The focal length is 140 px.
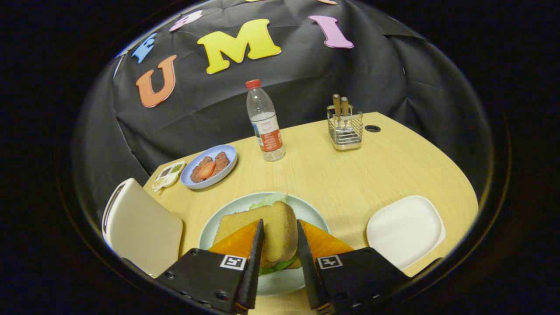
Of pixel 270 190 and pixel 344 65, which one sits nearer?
pixel 270 190

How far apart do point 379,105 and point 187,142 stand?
3.592ft

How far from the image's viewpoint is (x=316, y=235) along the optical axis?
10.2cm

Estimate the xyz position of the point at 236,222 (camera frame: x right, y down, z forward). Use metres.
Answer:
(-0.059, 0.088, 0.149)

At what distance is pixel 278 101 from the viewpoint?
59.9 centimetres

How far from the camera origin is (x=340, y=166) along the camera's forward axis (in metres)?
0.311

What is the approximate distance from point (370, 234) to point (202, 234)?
26.5 cm

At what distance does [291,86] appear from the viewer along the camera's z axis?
1.846 feet

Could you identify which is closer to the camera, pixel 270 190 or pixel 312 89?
pixel 270 190

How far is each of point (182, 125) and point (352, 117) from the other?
2.436ft

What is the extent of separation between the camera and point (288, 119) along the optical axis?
659 millimetres

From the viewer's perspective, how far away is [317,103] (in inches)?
24.61

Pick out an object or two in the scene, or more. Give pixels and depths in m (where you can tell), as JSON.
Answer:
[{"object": "pale green plate", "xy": [315, 212], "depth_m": 0.190}, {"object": "wooden table", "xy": [341, 175], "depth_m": 0.287}, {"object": "blue dish", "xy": [210, 168], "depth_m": 0.365}, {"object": "leafy greens", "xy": [267, 198]}, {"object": "wire cutlery holder", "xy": [345, 129]}, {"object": "water bottle", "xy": [264, 122]}]

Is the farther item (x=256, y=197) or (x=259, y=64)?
(x=259, y=64)

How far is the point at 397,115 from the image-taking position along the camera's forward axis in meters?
0.610

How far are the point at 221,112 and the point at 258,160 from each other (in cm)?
38.3

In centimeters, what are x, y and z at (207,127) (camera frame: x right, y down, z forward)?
(-38.0, -18.9, 60.5)

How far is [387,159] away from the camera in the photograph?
0.293m
